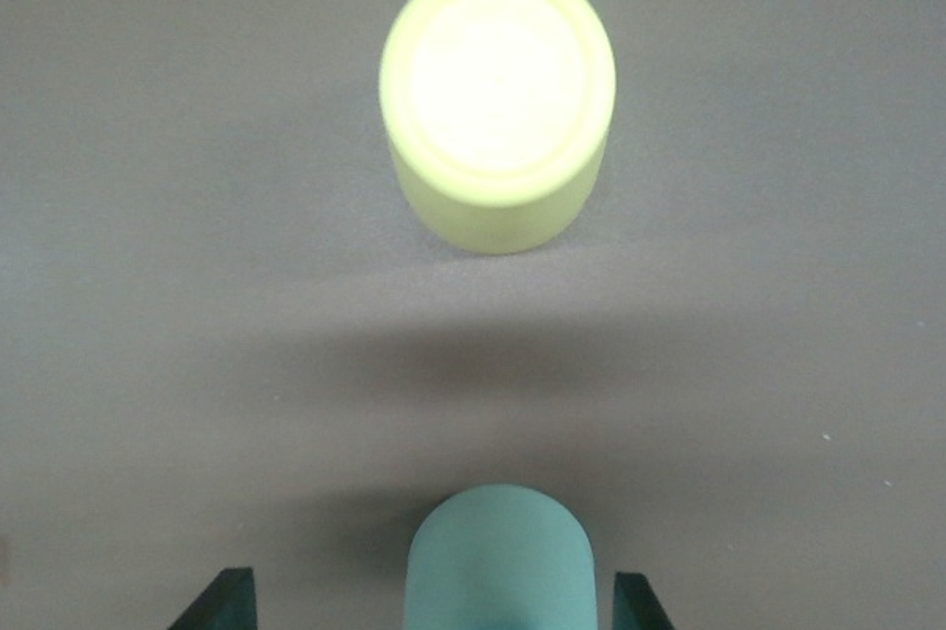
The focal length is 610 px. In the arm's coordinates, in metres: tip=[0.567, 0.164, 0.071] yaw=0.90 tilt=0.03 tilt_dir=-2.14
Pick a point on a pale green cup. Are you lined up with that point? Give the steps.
Pale green cup: at (496, 616)
Where the gripper would land: (457, 499)
Error right in the picture ≈ 0.015 m
Error up in the picture ≈ -0.010 m
Picture right, in the arm's axes = (cos(yaw), sin(yaw)) = (cos(0.90), sin(0.90)) = (0.622, 0.783)
Picture up, in the arm's axes = (-sin(yaw), cos(yaw)) = (-0.783, 0.622)
Move = error right × picture right + error up × picture up = 0.015 × (0.622, 0.783) + (-0.010) × (-0.783, 0.622) = (0.017, 0.006) m
New position = tip + move = (0.567, 0.164) + (0.017, 0.006) = (0.584, 0.170) m
Distance to move = √(0.017² + 0.006²) = 0.018 m
Lined up (within 0.02 m)? 0.018 < 0.02, so yes
